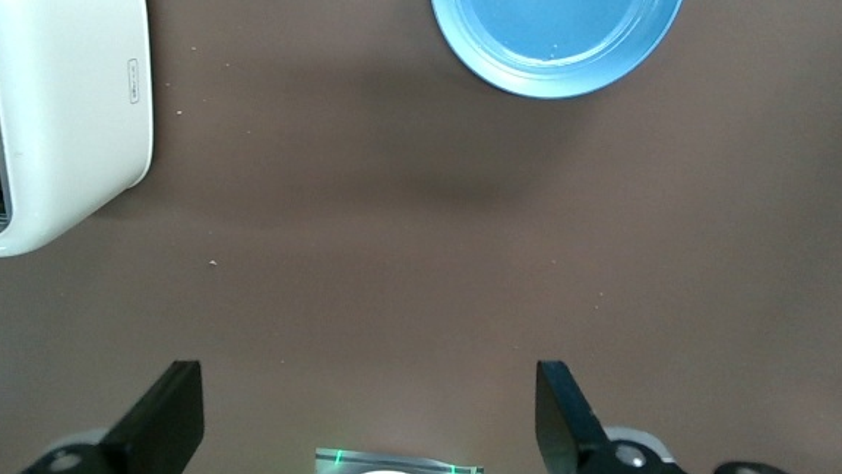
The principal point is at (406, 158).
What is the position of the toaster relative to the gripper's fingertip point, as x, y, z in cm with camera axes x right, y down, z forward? (-22.3, -11.8, 19.6)
